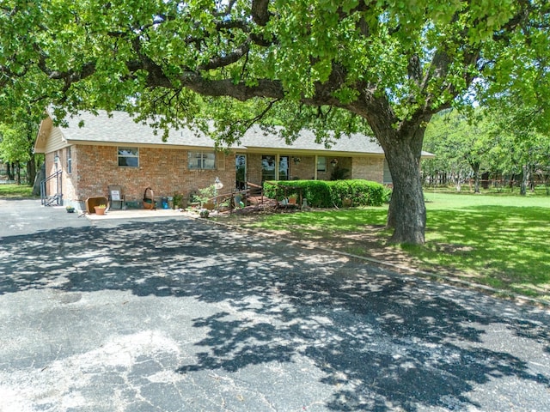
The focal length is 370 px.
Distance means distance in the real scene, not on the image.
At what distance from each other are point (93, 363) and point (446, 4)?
4.99 m

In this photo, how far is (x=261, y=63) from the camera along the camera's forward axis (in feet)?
25.1

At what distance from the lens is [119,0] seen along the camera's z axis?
6.83m

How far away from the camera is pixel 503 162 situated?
111ft

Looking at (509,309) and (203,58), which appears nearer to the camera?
(509,309)

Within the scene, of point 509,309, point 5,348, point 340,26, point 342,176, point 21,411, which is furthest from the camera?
point 342,176

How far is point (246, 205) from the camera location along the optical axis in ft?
58.5

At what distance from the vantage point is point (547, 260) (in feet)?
25.3

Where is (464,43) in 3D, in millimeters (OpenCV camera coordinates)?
(4022, -3457, 7914)

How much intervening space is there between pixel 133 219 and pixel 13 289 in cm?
867

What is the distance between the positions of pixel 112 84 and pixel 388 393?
667cm

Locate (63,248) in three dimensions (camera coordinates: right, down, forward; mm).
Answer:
(-4993, 1003, 8789)

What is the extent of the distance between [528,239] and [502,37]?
17.6ft

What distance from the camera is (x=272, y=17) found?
7.65 meters

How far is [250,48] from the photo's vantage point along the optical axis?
30.8 ft

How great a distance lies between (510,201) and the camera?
82.1 feet

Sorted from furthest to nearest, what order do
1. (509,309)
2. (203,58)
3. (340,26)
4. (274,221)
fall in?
(274,221) > (203,58) > (340,26) > (509,309)

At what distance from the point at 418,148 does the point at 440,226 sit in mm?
3610

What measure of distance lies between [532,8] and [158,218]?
13.0 m

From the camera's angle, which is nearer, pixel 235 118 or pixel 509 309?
pixel 509 309

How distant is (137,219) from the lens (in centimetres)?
1421

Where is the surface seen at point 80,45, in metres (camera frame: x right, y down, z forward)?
(-4.19, -3.47, 8.02)
